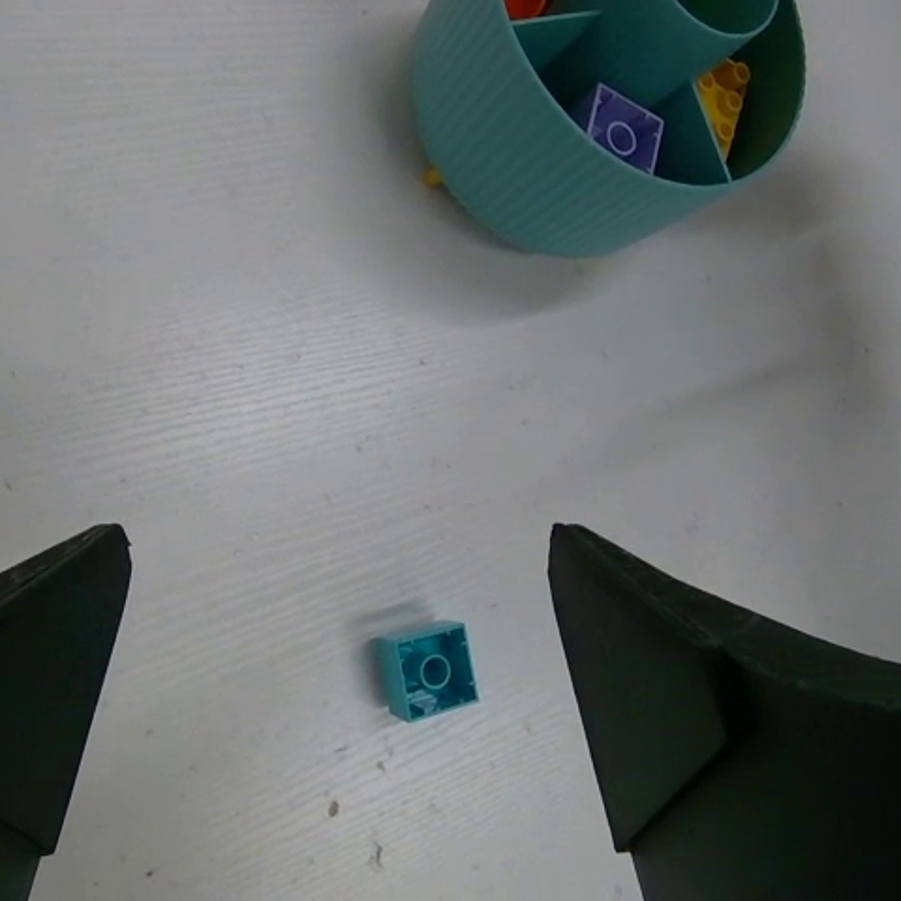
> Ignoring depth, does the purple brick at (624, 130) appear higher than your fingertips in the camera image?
Yes.
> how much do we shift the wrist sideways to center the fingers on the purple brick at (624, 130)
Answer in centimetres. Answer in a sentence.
The lateral shift required before the jaws line up with the purple brick at (624, 130) is 10.7 cm right.
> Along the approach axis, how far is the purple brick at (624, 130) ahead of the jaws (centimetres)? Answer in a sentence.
For the fingertips to be even with the purple brick at (624, 130), the arm must advance 19.3 cm.
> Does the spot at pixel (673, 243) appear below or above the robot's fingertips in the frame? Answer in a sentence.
The spot at pixel (673, 243) appears above the robot's fingertips in the frame.
